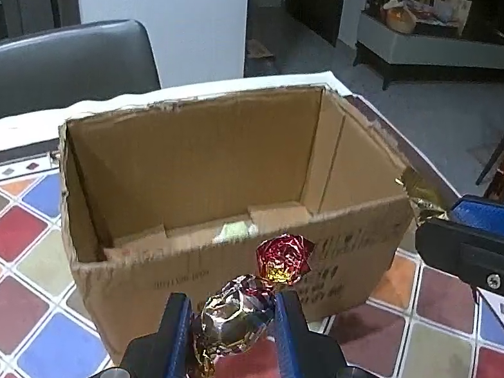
toward the foil-twisted candy seen at (230, 322), the camera-relative depth direction for the cardboard box seen at (159, 182): closer
To reach the horizontal middle of the picture, the cardboard box seen at (159, 182) must slide right.
To reach the cardboard box seen at (159, 182), the red foil candy seen at (284, 255) would have to move horizontally in the image, toward the left.
the depth move for the red foil candy seen at (284, 255) to reach the cardboard box seen at (159, 182), relative to the camera, is farther
the on-screen vertical direction for getting the cardboard box seen at (159, 182) to the foil-twisted candy seen at (230, 322) is down
Vertical direction of the foil-twisted candy seen at (230, 322) from the red foil candy seen at (284, 255) in the frame: down
